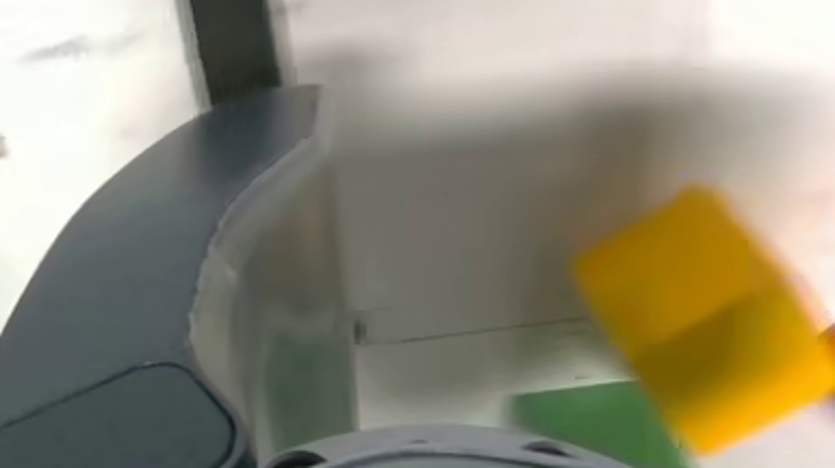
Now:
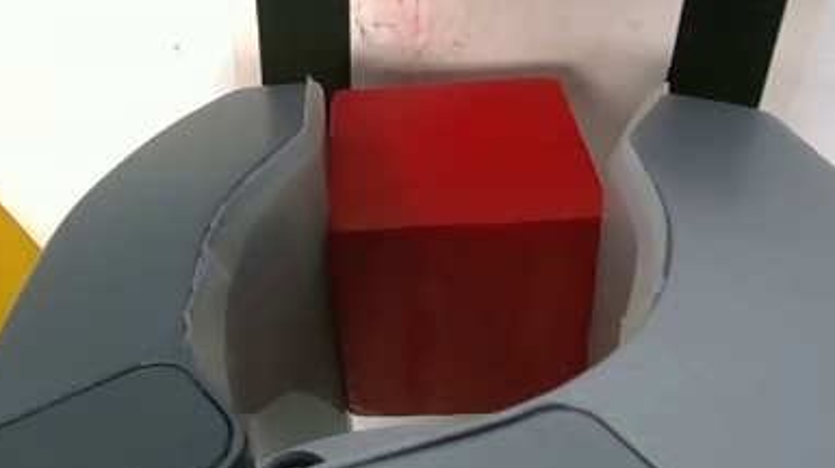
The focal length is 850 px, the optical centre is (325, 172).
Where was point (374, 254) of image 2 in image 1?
out of view
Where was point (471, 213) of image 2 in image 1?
out of view
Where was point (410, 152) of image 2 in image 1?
out of view
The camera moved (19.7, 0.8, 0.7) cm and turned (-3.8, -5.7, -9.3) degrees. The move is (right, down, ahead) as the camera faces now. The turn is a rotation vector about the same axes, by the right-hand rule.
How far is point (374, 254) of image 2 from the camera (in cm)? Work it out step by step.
In image 1: out of view, so can't triangulate
Depth by eye ≈ 12.1 cm
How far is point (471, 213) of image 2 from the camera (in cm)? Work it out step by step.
In image 1: out of view, so can't triangulate
Depth by eye ≈ 12.0 cm
